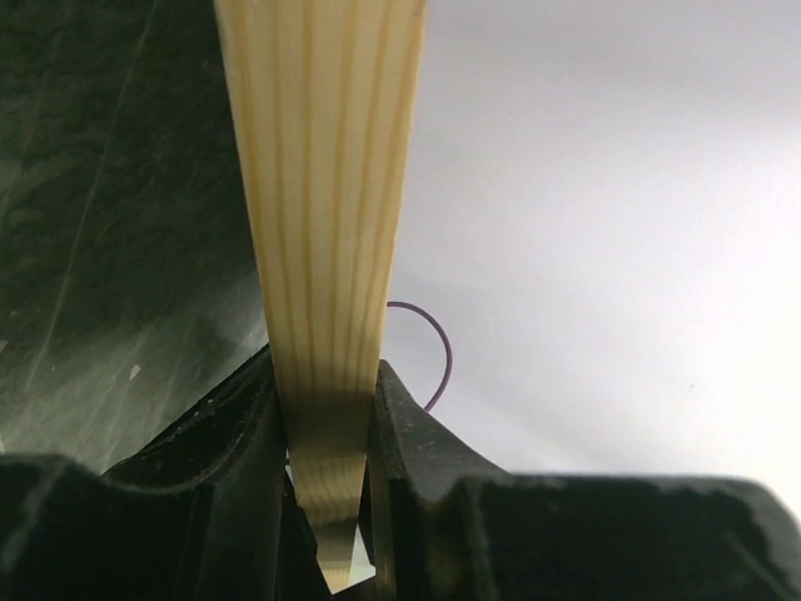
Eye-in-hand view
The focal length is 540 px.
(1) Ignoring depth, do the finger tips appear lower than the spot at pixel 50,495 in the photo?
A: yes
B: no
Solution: B: no
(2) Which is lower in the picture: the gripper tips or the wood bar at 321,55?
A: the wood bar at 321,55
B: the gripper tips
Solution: B: the gripper tips
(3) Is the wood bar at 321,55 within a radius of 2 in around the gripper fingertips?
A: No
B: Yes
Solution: A: No
